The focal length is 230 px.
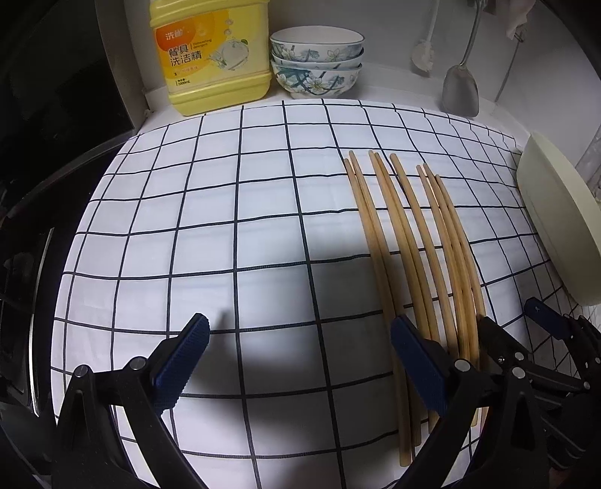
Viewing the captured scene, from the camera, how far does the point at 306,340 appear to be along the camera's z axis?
0.405 feet

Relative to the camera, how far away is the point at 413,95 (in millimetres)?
312

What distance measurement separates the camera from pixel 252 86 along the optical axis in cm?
23.5

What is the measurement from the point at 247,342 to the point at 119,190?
0.19 metres

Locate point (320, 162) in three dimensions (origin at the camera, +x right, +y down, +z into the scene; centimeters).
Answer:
(1.8, -7.9, 19.4)

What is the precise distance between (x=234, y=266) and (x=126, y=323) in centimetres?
9.0

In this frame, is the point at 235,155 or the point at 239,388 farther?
the point at 235,155

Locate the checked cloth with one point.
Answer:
(225, 233)

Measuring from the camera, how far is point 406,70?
286mm

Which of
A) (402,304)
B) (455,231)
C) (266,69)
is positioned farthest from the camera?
(266,69)

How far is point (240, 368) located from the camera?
0.11 metres

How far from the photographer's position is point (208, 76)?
0.20 m

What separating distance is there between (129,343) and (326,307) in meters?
0.13

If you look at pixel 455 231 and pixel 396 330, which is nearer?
pixel 396 330

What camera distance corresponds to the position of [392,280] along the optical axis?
0.465ft

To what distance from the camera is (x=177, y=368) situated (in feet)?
0.23

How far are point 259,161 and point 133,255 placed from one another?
0.438 ft

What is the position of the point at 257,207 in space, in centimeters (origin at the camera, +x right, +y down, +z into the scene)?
(-3.2, -3.3, 16.8)
